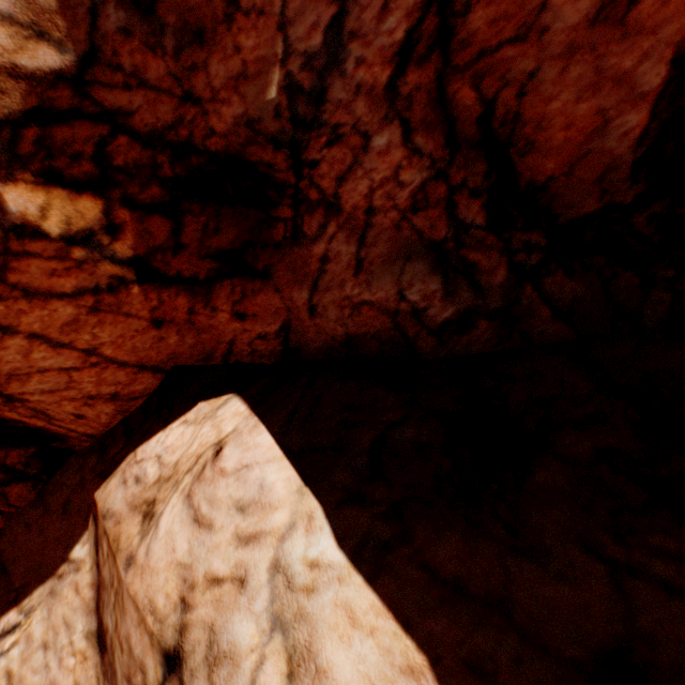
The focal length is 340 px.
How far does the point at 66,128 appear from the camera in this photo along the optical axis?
12.6 ft

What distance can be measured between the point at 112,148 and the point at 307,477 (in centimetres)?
444

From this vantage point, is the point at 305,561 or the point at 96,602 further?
the point at 96,602

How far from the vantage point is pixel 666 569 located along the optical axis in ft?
8.08

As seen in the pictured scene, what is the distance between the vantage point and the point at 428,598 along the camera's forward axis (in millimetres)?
2684

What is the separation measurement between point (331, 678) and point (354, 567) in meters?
0.75

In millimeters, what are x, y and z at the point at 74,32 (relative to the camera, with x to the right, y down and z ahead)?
(-2926, -3382, 3738)

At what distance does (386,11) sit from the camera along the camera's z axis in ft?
12.1

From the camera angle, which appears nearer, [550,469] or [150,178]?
[550,469]

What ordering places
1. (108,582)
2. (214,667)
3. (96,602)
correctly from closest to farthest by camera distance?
(214,667) < (108,582) < (96,602)

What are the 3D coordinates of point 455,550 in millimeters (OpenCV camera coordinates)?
(918, 1692, 2783)

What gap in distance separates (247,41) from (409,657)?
20.0ft

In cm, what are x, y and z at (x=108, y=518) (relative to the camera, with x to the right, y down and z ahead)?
(-318, 240, 466)

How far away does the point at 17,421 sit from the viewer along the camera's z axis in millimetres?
5371

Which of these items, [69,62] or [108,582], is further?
[108,582]

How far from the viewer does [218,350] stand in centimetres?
549

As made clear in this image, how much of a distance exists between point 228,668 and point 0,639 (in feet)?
16.8

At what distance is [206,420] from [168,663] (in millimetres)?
2467

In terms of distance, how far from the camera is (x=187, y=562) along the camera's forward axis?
357 cm

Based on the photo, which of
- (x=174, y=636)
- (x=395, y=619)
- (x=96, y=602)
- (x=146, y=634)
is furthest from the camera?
(x=96, y=602)

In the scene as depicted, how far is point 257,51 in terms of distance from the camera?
3.88 meters

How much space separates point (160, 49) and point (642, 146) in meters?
5.52

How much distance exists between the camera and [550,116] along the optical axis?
12.4ft
